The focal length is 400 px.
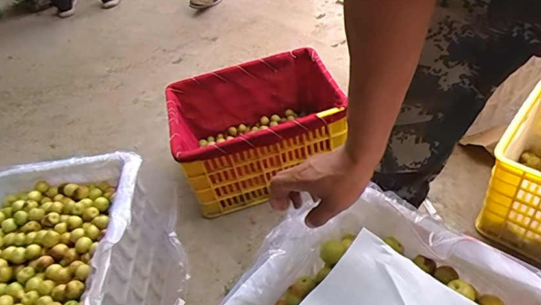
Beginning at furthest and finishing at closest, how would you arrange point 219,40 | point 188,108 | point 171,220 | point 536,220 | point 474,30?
point 219,40 → point 188,108 → point 171,220 → point 536,220 → point 474,30

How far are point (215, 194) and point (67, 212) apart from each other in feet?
1.22

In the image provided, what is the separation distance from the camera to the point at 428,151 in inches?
29.14

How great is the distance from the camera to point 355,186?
0.48 meters

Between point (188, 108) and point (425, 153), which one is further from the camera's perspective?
point (188, 108)

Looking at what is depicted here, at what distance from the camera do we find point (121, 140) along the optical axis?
1.48 meters

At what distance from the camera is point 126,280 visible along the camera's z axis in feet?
2.73

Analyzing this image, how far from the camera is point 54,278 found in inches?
31.57

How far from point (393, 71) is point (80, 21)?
2.47m

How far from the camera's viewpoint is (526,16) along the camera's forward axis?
1.610 ft

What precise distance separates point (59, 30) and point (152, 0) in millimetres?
580

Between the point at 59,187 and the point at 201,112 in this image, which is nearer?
the point at 59,187

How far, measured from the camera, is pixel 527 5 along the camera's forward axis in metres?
0.48

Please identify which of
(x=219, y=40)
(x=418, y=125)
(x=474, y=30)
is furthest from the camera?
(x=219, y=40)

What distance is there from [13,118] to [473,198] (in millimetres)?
1728

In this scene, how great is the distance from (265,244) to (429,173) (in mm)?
391

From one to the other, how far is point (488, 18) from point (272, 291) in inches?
18.38

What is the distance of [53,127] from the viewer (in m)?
1.58

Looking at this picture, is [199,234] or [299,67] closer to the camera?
[199,234]

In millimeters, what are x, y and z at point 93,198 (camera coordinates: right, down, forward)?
(-407, 104, 949)

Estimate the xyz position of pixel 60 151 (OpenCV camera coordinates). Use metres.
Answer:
(-0.742, -0.006, 1.461)

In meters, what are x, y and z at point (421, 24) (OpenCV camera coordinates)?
(0.160, -0.136, 0.414)

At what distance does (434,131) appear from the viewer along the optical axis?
0.72m
